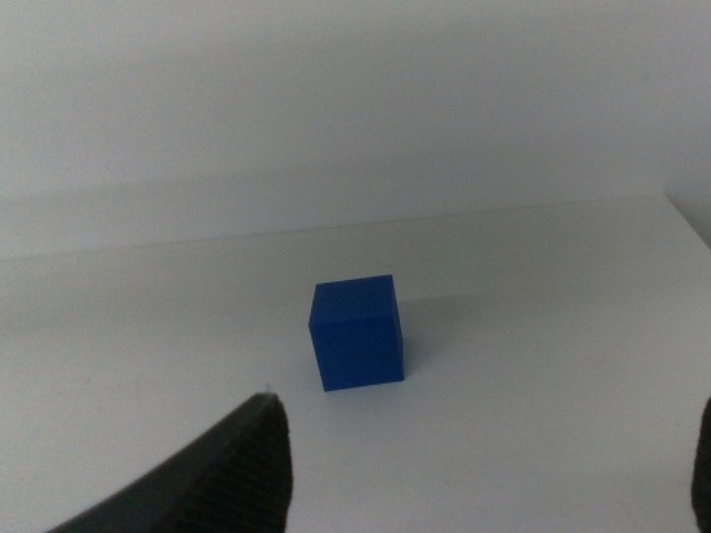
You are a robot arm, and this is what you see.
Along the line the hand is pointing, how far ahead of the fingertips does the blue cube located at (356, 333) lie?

257 millimeters

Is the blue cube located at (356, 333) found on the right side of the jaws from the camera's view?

no

